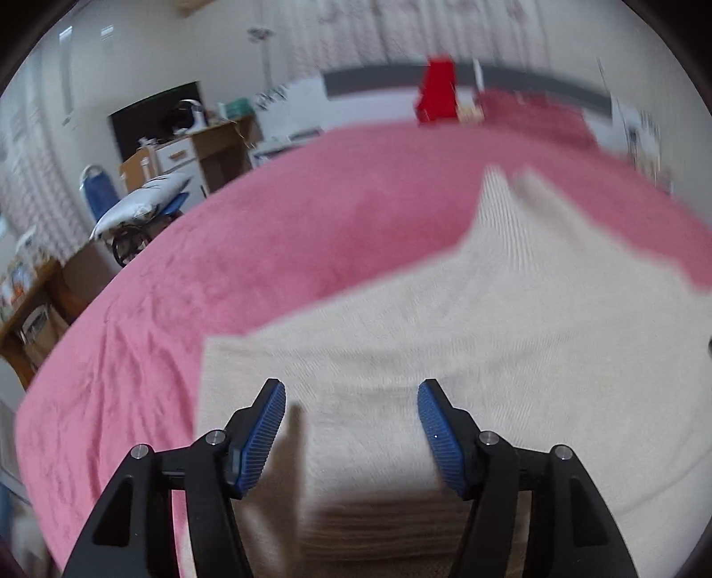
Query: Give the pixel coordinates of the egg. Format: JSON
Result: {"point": null}
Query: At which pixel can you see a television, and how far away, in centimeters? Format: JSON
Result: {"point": [156, 120], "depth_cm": 119}
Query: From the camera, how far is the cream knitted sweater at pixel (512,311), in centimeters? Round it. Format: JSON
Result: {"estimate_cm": 15}
